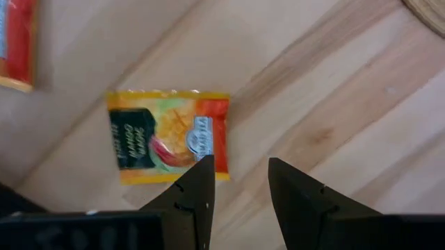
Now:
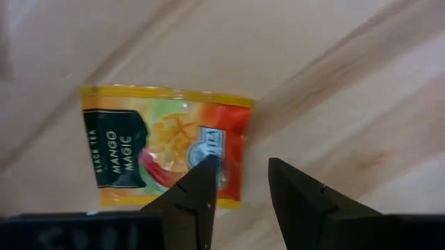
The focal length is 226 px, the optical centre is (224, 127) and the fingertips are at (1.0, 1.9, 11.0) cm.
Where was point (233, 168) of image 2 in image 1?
[220, 146]
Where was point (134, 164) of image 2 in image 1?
[146, 149]
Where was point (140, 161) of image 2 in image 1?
[150, 146]
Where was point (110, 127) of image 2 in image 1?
[127, 122]
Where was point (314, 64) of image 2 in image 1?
[268, 67]
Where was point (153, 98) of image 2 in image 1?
[158, 98]
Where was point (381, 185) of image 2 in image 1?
[331, 156]
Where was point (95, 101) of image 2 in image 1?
[117, 103]
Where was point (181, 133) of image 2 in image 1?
[180, 123]
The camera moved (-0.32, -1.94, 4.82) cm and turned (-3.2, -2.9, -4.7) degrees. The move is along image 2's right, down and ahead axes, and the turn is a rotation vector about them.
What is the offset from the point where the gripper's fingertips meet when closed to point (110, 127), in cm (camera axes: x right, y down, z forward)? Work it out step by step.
Same point in image 1: (127, 122)
Lens distortion: small
Without the rotation = (127, 122) rotated by (3.2, 2.9, 4.7) degrees = (141, 102)
Shift in x = 141 - 110 = 31 px
Pixels from centre = 141 - 224 = -83 px
Depth = (focal length · move right - pixels from centre · move ahead) / shift = (226 · (-0.32) - (-83) · 4.82) / 31 = (-72.32 - (-400.06)) / 31 = 327.74 / 31 = 10.6 cm
Right of the camera = (x - centre x) · depth / focal length = (110 - 224) · 10.6 / 226 = -5.3 cm
Down from the camera = (y - centre y) · depth / focal length = (127 - 127) · 10.6 / 226 = 0.0 cm
From the fingertips = (right, down, depth) - fingertips = (-5.3, 0.0, 10.6) - (1.0, 1.9, 11.0) = (-6.3, -1.9, -0.4) cm
Between the fingers? no
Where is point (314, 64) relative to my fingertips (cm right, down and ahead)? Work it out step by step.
Same point in image 1: (268, 67)
Lens distortion: small
Without the rotation = (268, 67) rotated by (3.2, 2.9, 4.7) degrees = (286, 57)
Shift in x = 286 - 314 = -28 px
Pixels from centre = 286 - 224 = 62 px
Depth = (focal length · move right - pixels from centre · move ahead) / shift = (226 · (-0.32) - 62 · 4.82) / (-28) = (-72.32 - 298.84) / (-28) = -371.16 / (-28) = 13.3 cm
Right of the camera = (x - centre x) · depth / focal length = (314 - 224) · 13.3 / 226 = 5.3 cm
Down from the camera = (y - centre y) · depth / focal length = (64 - 127) · 13.3 / 226 = -3.7 cm
From the fingertips = (right, down, depth) - fingertips = (5.3, -3.7, 13.3) - (1.0, 1.9, 11.0) = (4.3, -5.6, 2.3) cm
Between the fingers? no
